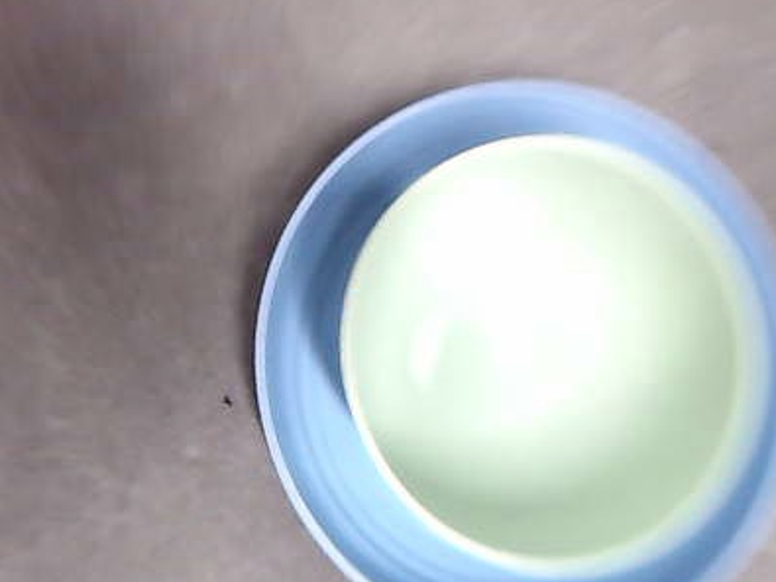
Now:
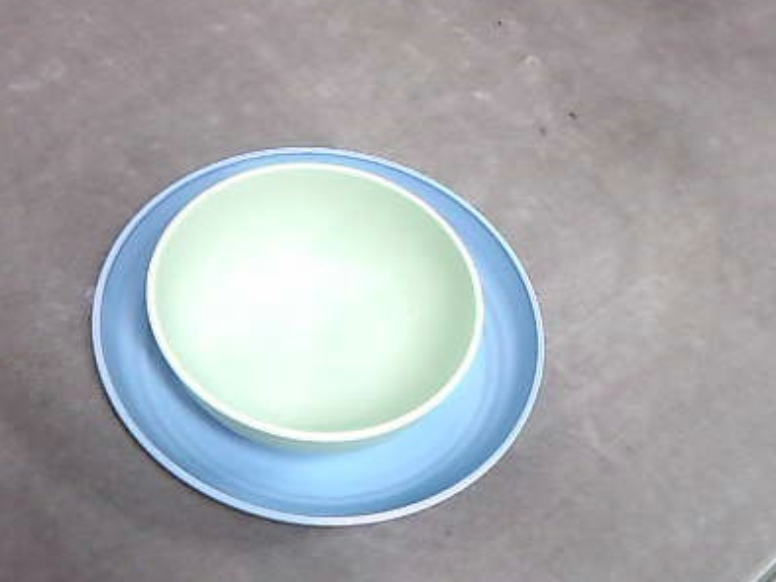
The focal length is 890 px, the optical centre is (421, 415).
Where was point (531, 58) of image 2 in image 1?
[666, 44]
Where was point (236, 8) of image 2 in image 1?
out of view
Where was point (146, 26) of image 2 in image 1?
out of view
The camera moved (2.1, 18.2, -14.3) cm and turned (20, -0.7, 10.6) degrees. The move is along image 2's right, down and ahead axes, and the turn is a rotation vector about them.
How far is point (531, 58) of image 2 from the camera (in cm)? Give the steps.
Same point in image 1: (666, 44)
Lens distortion: small
With the camera's turn undone = (666, 44) rotated by (-20, 0.7, -10.6) degrees = (618, 336)
Disparity in y = 336 - 58 = 278 px
Pixels from centre = 336 - 415 = -79 px
Depth = (focal length * move down - pixels from centre * move ahead) / disparity = (890 * 18.2 - (-79) * (-14.3)) / 278 = (16198 - 1129.7) / 278 = 15068.3 / 278 = 54.2 cm
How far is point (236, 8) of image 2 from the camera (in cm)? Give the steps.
Same point in image 1: out of view, so can't triangulate
Depth ≈ 51.7 cm
